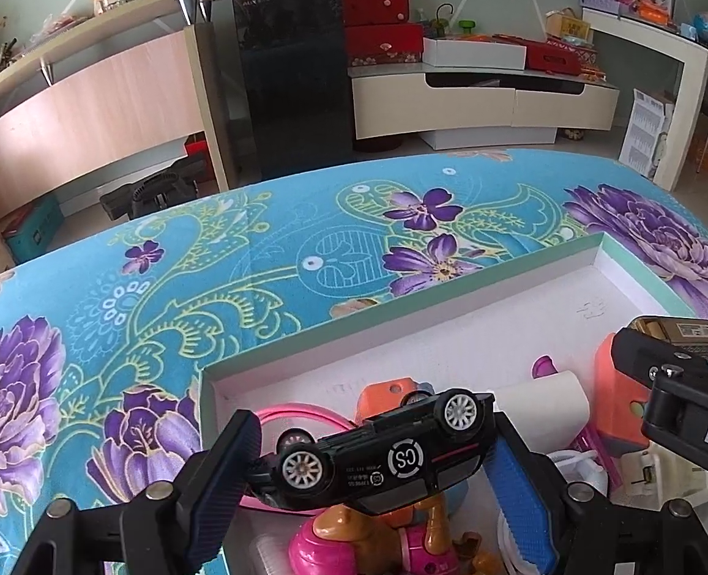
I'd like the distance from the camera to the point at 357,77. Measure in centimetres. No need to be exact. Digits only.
109
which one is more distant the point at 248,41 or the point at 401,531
point at 248,41
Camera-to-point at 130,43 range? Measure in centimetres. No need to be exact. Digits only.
104
